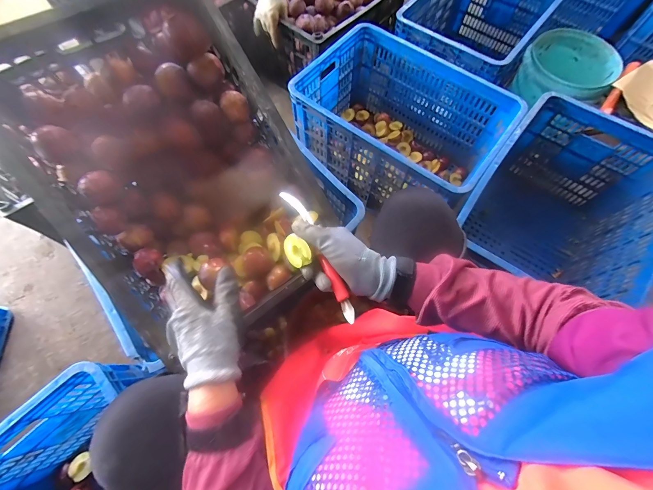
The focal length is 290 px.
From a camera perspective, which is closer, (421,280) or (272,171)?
(421,280)

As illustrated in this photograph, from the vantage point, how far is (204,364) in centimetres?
29.2

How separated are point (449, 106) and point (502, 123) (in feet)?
0.536

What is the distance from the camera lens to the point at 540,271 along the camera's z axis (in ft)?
2.979

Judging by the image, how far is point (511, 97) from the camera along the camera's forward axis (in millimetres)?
774

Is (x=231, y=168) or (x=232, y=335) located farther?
(x=231, y=168)

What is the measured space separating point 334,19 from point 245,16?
31.3cm

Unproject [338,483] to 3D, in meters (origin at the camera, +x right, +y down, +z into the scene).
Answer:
(0.009, 0.178, 0.220)

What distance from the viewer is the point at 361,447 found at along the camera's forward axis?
0.232 meters

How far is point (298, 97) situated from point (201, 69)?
0.334m

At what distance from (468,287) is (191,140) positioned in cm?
50.2

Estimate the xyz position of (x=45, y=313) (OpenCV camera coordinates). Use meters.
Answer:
(-0.879, 0.215, 0.922)

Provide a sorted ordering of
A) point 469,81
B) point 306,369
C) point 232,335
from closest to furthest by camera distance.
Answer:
1. point 232,335
2. point 306,369
3. point 469,81

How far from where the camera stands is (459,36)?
1262 mm

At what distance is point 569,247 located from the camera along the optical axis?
918mm

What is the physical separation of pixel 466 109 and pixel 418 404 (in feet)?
3.024

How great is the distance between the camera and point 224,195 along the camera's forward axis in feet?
1.916

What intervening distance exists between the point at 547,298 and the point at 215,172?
0.550 m

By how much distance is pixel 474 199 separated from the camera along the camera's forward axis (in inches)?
25.41

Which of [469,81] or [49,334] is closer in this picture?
[469,81]

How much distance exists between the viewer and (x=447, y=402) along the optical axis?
0.224 metres

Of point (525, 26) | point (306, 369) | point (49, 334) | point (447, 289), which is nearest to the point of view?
point (447, 289)

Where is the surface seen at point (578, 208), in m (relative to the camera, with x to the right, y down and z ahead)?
(0.755, -0.109, 0.882)
